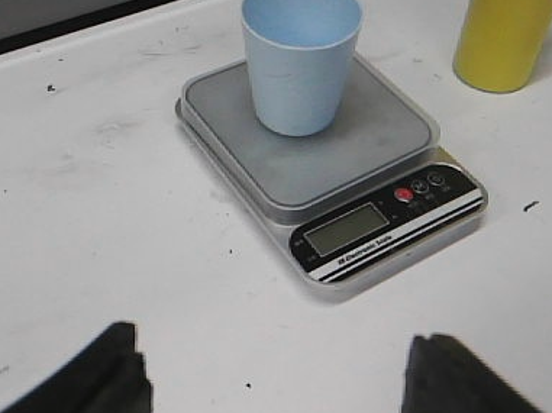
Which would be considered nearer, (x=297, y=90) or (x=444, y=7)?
(x=297, y=90)

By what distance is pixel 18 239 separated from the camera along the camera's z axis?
0.47 metres

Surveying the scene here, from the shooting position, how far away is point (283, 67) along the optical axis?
421 millimetres

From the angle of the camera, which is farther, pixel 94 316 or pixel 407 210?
pixel 407 210

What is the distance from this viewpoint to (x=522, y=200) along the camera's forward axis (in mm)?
498

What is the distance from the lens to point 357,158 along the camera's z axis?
0.47 metres

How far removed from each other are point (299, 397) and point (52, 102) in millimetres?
306

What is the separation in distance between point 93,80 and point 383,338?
1.025 feet

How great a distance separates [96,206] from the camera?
48.4 centimetres

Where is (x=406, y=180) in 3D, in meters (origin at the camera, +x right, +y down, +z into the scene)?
(0.088, -0.018, 0.477)

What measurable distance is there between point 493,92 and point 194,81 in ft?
0.80

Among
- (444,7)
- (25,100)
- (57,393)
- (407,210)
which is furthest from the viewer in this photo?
(444,7)

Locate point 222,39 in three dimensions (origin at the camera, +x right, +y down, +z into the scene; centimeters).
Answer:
(-4.6, -14.3, 61.2)

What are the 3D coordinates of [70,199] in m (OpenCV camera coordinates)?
(-0.140, -0.005, 0.488)

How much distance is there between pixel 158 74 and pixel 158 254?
183 mm

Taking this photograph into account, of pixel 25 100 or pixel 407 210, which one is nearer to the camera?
pixel 407 210

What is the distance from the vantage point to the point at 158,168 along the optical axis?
0.51m

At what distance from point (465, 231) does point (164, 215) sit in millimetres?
203

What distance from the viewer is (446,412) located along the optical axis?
3.99 inches

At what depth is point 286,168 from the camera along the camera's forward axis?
1.507ft

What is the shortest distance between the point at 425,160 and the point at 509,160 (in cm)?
8.0

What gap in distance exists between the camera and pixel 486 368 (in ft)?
0.33

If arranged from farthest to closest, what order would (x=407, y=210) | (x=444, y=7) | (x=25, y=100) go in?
(x=444, y=7) → (x=25, y=100) → (x=407, y=210)
